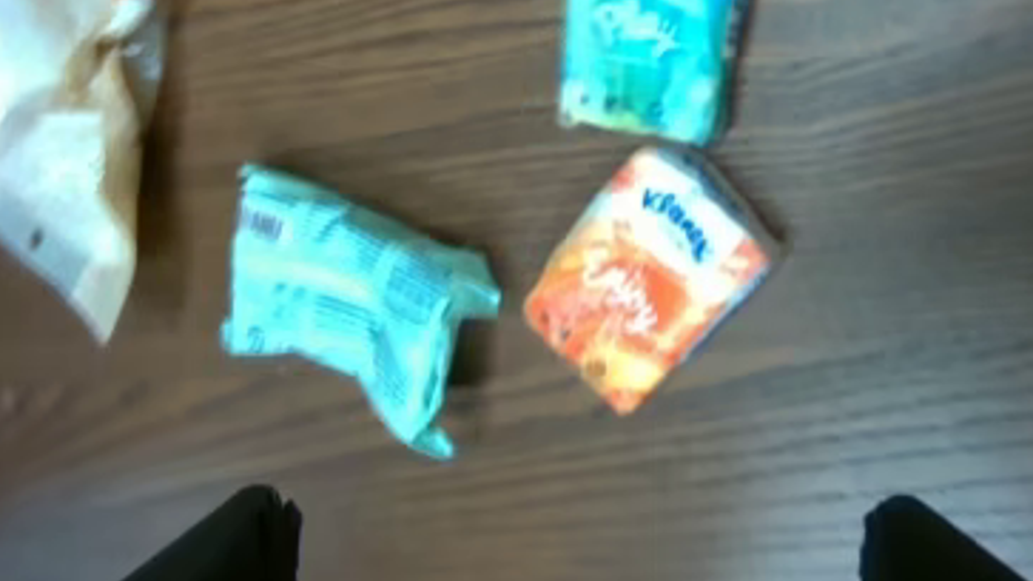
Q: How far is the orange Kleenex pack at (x=658, y=263) from me, looking through this camera? Roughly is fine.
A: 285 millimetres
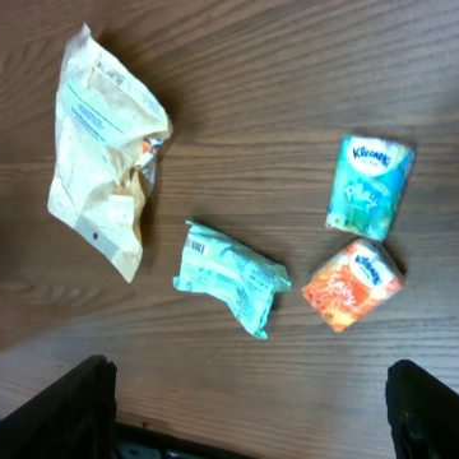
Q: How far is the orange Kleenex pack at (x=357, y=281) from me, looking through this camera? Roughly is fine.
A: 338 millimetres
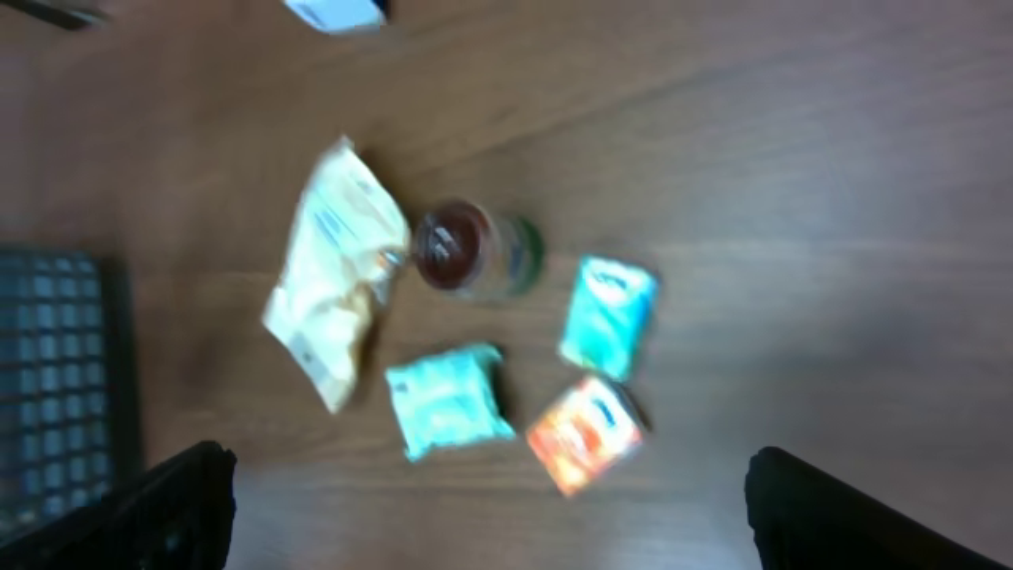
Q: How far is the teal packet at (x=618, y=287) from me, looking through this camera? Roughly is fine.
A: 347 millimetres
